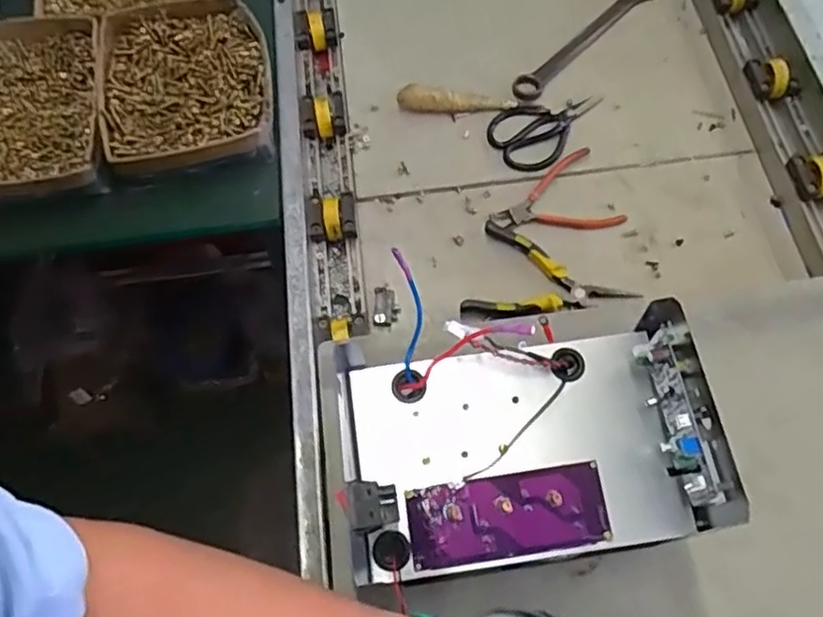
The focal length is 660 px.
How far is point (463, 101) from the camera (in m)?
0.827
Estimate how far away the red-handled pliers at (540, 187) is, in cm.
77.8
